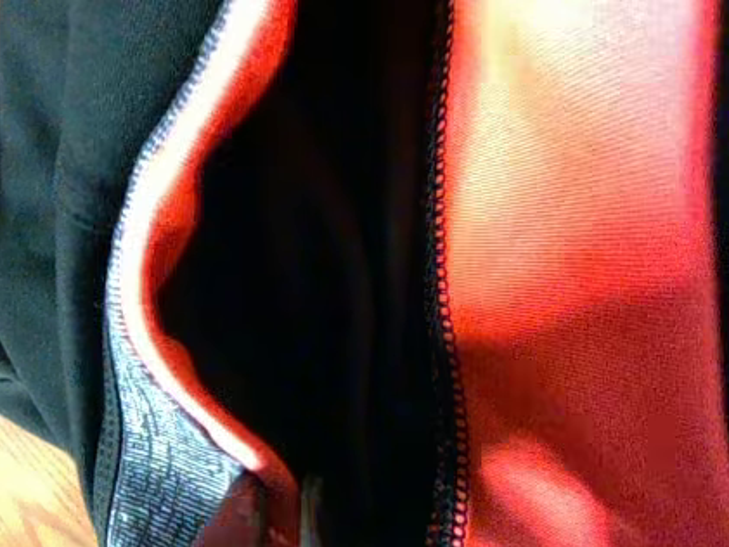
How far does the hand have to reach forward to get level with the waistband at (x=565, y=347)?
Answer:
1.0 centimeters.
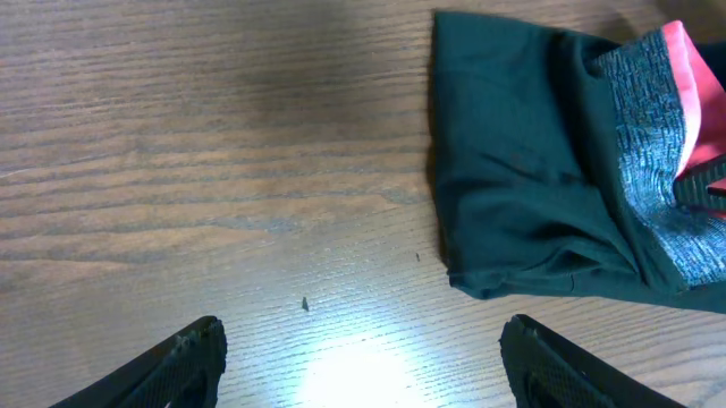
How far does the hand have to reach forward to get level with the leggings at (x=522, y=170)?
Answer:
16.7 centimeters.
